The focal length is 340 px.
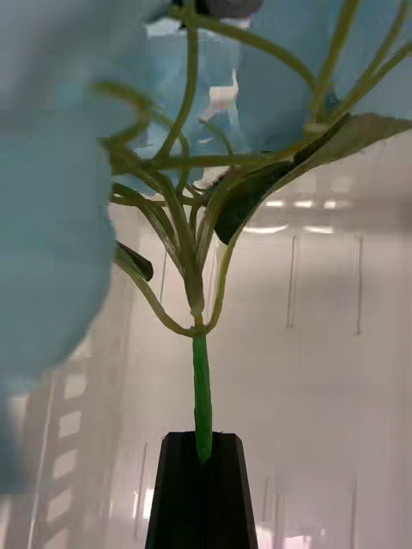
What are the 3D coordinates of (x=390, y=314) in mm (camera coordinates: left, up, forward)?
(-137, -29, 246)

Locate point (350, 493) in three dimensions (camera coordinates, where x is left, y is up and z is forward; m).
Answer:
(-0.103, -0.154, 0.233)

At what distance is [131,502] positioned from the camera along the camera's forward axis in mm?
262

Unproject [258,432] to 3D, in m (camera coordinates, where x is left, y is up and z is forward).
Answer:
(-0.041, -0.120, 0.254)

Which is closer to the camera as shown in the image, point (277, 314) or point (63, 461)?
point (63, 461)

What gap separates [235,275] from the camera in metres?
0.28

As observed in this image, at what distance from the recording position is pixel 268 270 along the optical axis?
0.27 metres

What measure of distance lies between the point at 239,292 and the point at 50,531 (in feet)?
0.67

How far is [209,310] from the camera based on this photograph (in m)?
0.28

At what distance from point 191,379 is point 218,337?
40 mm

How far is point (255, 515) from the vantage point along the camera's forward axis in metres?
0.24

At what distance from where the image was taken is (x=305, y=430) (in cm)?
24.7

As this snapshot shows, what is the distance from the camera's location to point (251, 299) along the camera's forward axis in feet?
0.89

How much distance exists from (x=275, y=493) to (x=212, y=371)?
3.86 inches

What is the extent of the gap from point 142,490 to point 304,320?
0.18 meters

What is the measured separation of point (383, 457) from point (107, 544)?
216mm

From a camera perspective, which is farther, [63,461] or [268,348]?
[268,348]

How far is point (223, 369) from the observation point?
267 millimetres

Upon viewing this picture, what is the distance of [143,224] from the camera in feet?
1.00

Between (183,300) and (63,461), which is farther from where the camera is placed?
(183,300)

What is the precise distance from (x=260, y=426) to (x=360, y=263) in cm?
14.6
